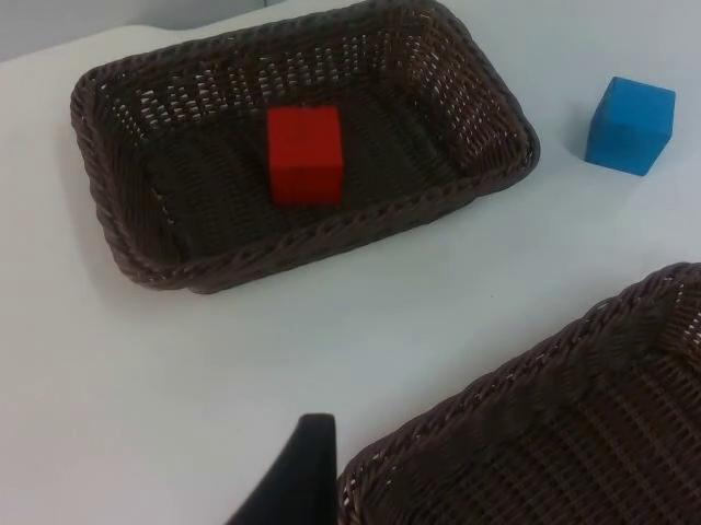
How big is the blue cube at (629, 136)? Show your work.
Real size ≈ 6.7 cm
Opposite edges: (621, 169), (643, 83)
Size in pixels = √((643 − 621)² + (169 − 83)²) = 89 px
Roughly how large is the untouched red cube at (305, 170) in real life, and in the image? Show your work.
Real size ≈ 6.7 cm
Opposite edges: (304, 108), (306, 204)
Size in pixels = √((306 − 304)² + (204 − 108)²) = 96 px
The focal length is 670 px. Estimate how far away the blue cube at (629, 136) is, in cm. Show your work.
Distance = focal length × real size ÷ size in pixels = 670 × 6.7 ÷ 89 = 50.4 cm
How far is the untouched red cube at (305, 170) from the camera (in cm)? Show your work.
Distance = focal length × real size ÷ size in pixels = 670 × 6.7 ÷ 96 = 46.8 cm
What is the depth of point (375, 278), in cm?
48.4
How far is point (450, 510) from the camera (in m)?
0.396
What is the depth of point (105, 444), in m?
0.417
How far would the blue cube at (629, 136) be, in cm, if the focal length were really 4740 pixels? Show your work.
Distance = focal length × real size ÷ size in pixels = 4740 × 6.7 ÷ 89 = 356.8 cm
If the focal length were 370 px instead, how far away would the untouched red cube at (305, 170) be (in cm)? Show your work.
Distance = focal length × real size ÷ size in pixels = 370 × 6.7 ÷ 96 = 25.8 cm
